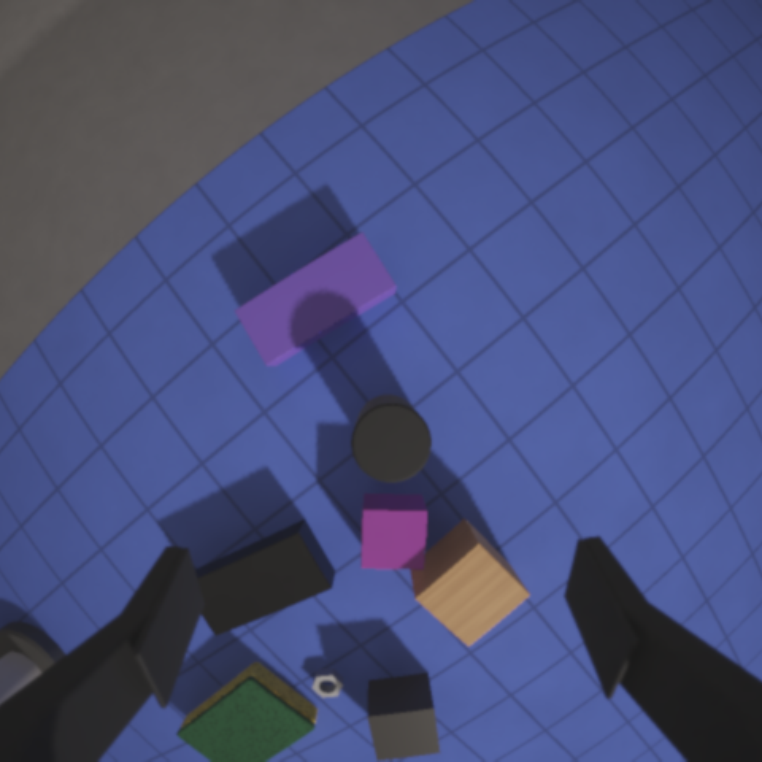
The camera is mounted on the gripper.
From this vantage point, how far off is the nut at 329,677?
=> That's 12.1 inches.
move needed by the fingertips to reach the cube at 402,716, gripper frame
=> 0.6 inches to the right, 8.9 inches down and 4.3 inches forward in the gripper frame.
The cube at 394,531 sideways from the fingers: how far?
=> Looks like 0.4 inches to the right.
